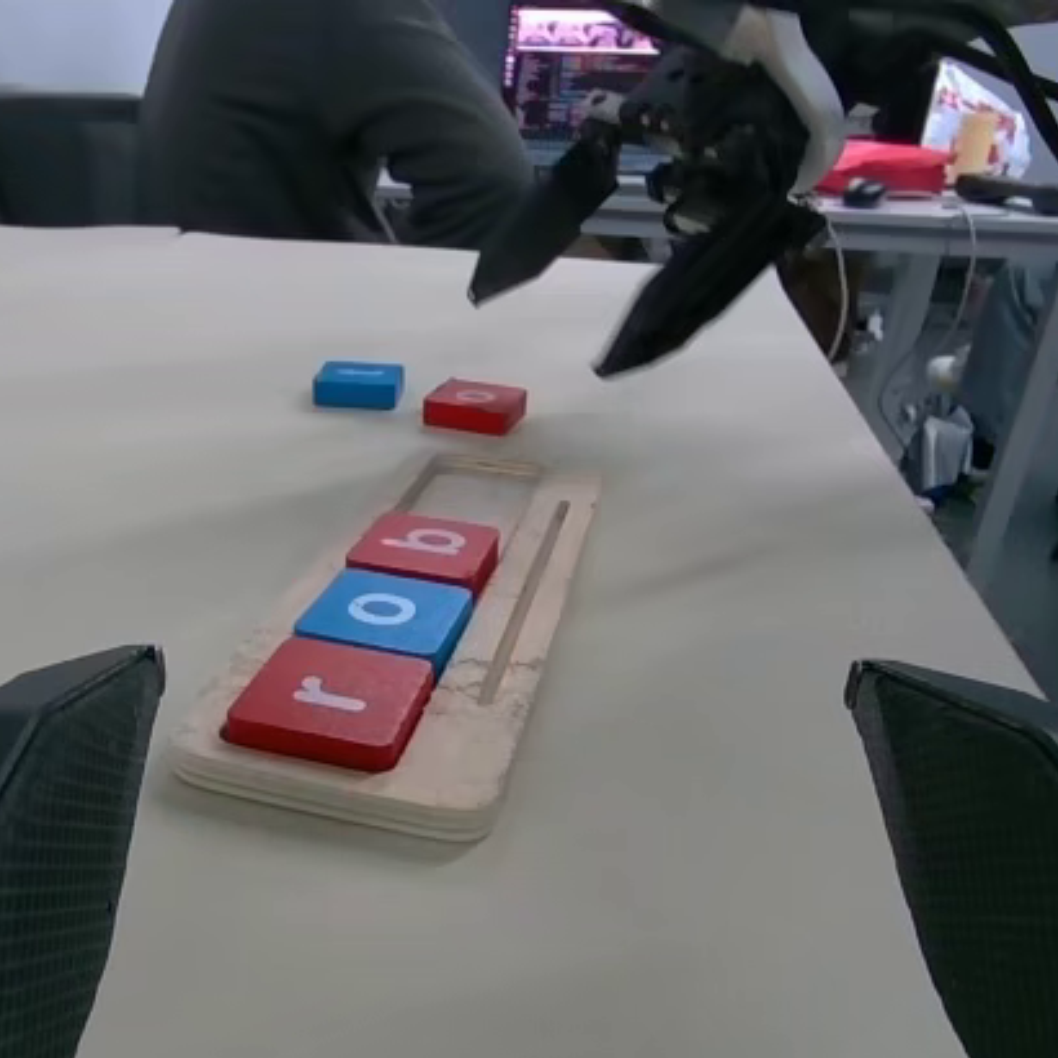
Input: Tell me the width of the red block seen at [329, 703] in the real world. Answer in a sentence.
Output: That'd be about 3.4cm.
